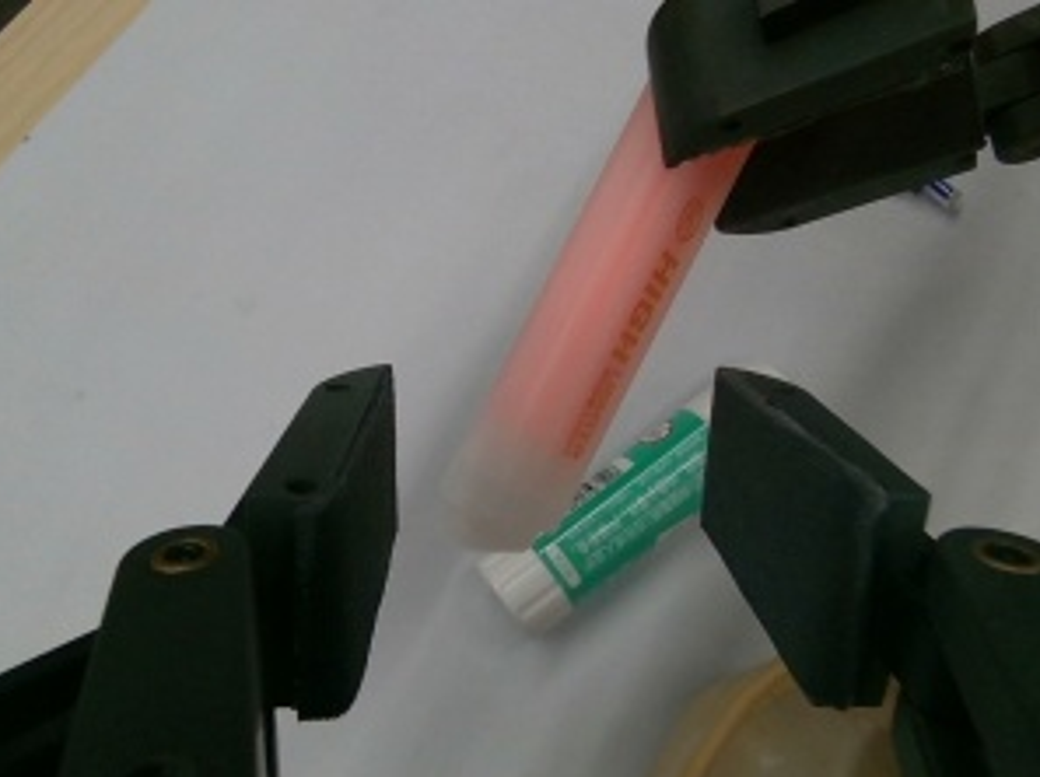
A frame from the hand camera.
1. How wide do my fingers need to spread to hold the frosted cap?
That'd be about 20 mm.
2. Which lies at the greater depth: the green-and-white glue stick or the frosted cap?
Farther: the green-and-white glue stick
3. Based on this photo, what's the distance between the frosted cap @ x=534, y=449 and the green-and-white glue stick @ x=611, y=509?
Somewhere around 80 mm.
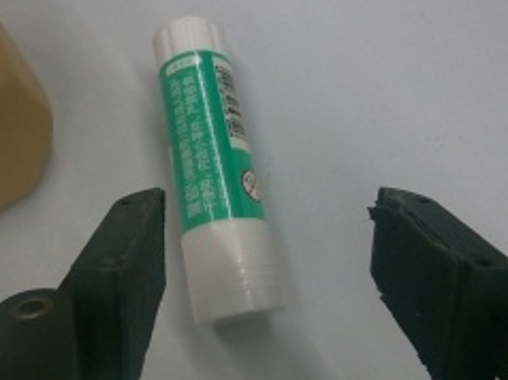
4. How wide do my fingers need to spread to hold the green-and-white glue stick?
That'd be about 23 mm.
